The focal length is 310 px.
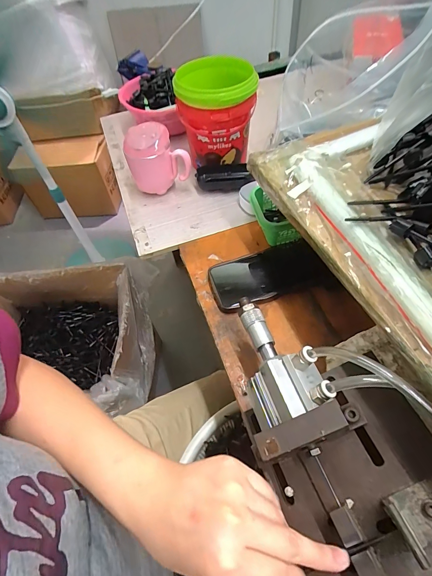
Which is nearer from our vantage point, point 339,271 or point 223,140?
point 339,271

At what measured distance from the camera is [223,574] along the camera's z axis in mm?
178

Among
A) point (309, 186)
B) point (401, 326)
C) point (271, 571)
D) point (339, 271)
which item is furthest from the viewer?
point (309, 186)

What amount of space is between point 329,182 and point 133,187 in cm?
37.8

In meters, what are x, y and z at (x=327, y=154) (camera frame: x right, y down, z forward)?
(0.126, -0.152, 0.351)

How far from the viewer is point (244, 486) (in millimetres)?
211

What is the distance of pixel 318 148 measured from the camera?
1.178ft

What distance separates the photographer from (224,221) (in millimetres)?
516

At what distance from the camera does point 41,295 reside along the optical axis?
3.030 feet

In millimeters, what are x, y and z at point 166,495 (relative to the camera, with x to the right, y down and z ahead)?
(-35, 145, 216)

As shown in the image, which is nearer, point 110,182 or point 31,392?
point 31,392

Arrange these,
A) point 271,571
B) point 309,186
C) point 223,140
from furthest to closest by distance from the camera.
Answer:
point 223,140, point 309,186, point 271,571

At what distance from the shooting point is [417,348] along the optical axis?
0.228 meters

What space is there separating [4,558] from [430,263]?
1.128 feet

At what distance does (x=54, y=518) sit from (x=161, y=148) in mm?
476

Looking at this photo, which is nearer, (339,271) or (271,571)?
(271,571)

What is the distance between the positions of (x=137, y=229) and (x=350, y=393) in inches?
15.87

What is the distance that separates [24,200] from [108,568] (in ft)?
5.633

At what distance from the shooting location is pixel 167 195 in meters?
0.565

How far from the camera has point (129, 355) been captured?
710 mm

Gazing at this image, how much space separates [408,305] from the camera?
23.5 cm

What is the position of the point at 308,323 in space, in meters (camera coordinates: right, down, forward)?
(0.119, 0.046, 0.397)

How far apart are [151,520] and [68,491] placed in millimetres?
64
